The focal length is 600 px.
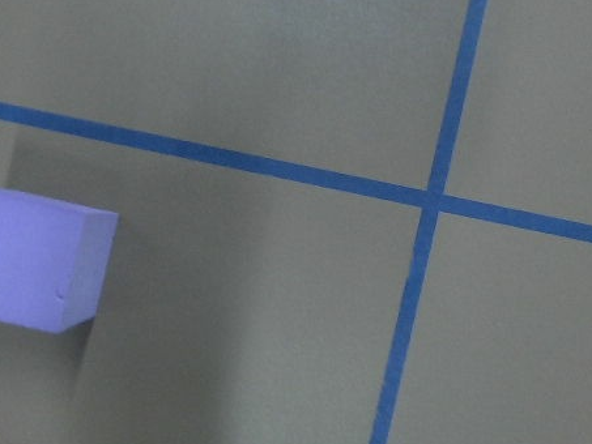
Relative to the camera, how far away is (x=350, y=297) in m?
0.353

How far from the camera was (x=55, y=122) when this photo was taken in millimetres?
342

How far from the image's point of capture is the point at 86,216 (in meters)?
0.292

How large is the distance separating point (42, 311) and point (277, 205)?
5.43 inches

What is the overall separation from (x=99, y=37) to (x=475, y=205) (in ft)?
0.778

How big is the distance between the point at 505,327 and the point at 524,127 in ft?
0.386

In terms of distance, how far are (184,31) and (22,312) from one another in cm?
17.6

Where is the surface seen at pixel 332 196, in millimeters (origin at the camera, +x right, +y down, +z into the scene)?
(21, -15, 350)

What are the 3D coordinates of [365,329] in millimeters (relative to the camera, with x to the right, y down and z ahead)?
(40, 63, 354)

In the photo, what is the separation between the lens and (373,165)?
13.81 inches

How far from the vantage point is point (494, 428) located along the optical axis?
35.9 cm

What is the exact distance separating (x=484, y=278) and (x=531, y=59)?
0.130 metres

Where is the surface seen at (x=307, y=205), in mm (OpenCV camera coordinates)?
(7, -9, 350)

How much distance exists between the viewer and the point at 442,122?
1.153ft

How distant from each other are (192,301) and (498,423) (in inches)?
7.65

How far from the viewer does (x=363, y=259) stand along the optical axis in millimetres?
352

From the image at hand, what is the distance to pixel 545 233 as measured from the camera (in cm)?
35.6

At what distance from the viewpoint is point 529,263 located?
1.169 ft
